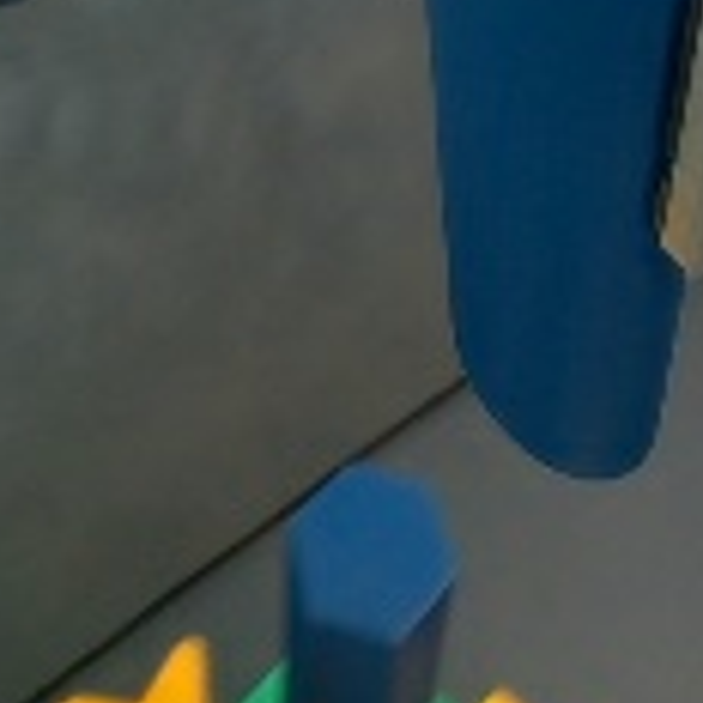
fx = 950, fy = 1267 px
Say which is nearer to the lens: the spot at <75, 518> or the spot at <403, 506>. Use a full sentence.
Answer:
From the camera's viewpoint, the closer of the spot at <75, 518> and the spot at <403, 506> is the spot at <403, 506>.
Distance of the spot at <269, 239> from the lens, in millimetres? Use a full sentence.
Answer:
The camera sees the spot at <269, 239> at a depth of 482 millimeters.
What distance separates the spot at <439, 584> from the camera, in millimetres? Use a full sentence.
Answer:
Seen from the camera, the spot at <439, 584> lies at a depth of 284 millimeters.
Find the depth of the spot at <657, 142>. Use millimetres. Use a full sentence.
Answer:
The z-distance from the camera to the spot at <657, 142> is 122 millimeters.
